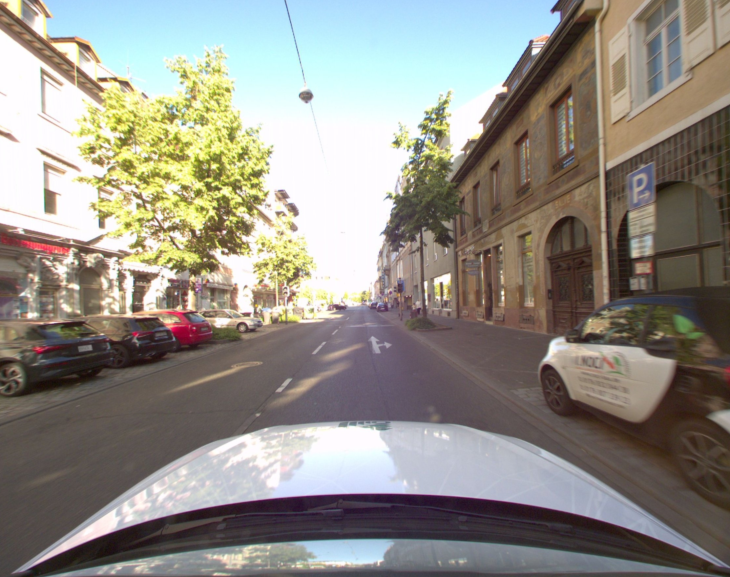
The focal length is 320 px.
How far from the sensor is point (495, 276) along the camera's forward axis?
51.5 ft

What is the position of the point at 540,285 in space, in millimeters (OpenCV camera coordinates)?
(6366, -92, 11647)

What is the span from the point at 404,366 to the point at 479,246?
473 inches

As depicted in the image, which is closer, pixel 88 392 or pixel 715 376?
pixel 715 376

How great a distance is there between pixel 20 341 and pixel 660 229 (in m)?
13.6

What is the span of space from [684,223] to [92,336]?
504 inches

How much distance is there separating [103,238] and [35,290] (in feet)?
12.2

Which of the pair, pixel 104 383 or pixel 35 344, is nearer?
pixel 35 344

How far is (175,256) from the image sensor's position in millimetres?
11701

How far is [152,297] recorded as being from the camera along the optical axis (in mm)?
19169

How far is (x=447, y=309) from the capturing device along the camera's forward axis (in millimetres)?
24255

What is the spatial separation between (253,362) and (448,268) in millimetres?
17596

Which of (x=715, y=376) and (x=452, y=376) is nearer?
(x=715, y=376)

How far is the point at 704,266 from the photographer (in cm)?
640

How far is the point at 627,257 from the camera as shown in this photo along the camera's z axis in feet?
26.7

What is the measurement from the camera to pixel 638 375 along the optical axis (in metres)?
2.87

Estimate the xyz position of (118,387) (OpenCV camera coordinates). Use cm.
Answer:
(-514, 204, 651)

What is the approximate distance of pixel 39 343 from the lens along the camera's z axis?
591 cm

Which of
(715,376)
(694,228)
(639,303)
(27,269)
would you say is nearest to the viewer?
(715,376)

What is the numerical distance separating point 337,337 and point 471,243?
10.0 m

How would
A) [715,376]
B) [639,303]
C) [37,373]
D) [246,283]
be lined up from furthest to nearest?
[246,283]
[37,373]
[639,303]
[715,376]

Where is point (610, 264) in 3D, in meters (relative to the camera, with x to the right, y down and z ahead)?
(6.35, -0.60, 8.37)

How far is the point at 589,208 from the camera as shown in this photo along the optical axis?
9189 millimetres
